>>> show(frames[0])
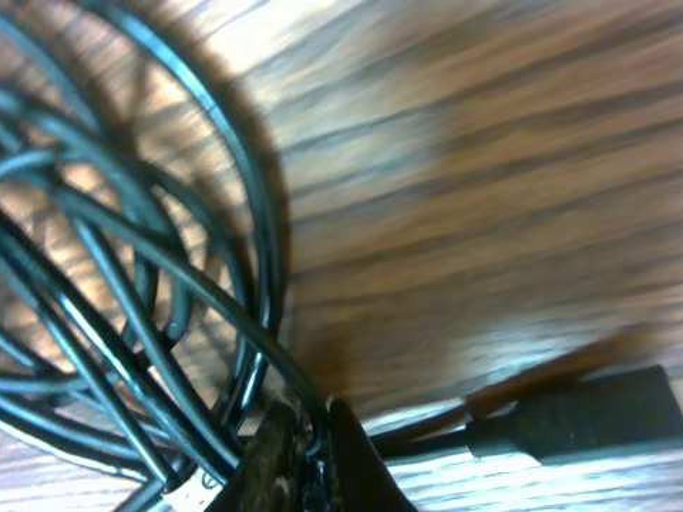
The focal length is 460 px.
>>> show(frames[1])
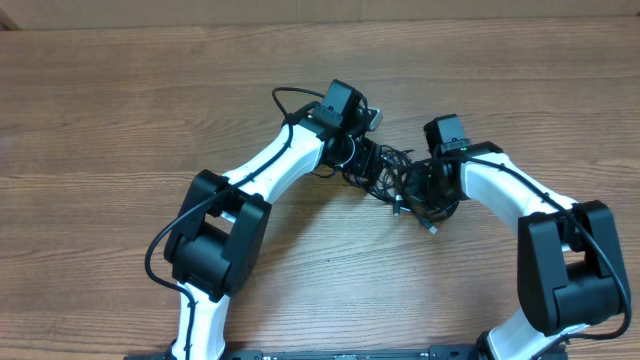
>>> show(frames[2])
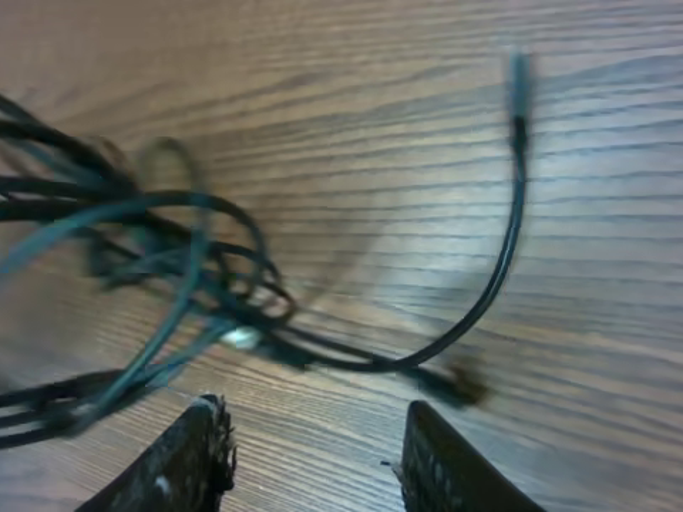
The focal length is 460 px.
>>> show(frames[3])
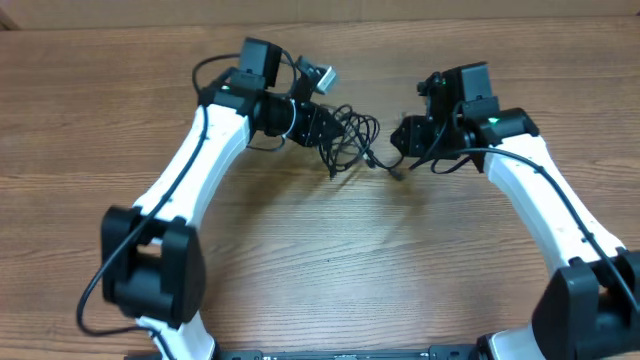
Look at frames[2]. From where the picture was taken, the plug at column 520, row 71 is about 215 mm away.
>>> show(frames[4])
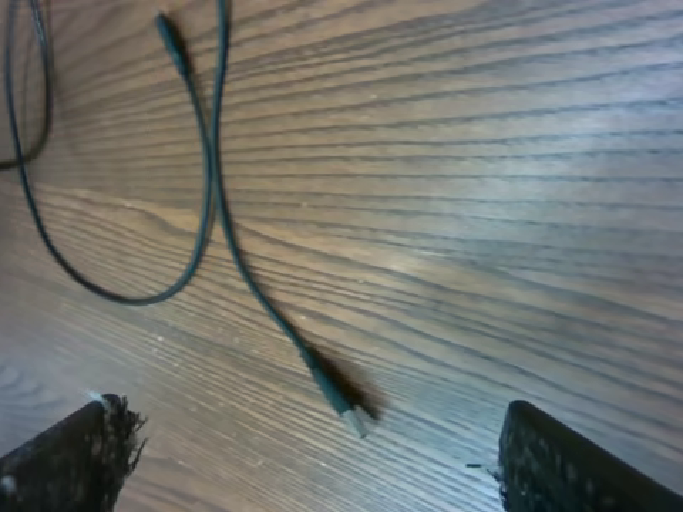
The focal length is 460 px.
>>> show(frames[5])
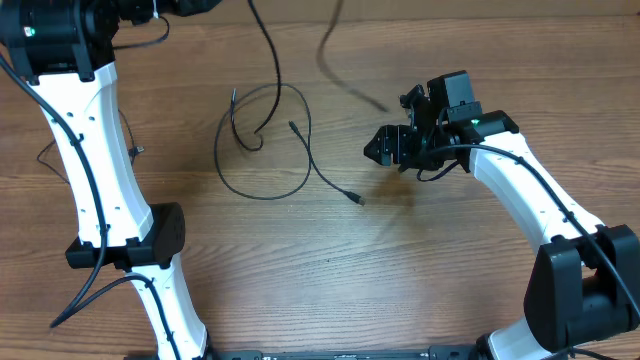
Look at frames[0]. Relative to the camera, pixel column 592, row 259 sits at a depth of 76 mm.
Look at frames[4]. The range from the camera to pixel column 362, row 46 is 204 mm.
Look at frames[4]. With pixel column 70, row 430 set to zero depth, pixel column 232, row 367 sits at 186 mm.
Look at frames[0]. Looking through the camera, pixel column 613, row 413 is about 78 mm away.
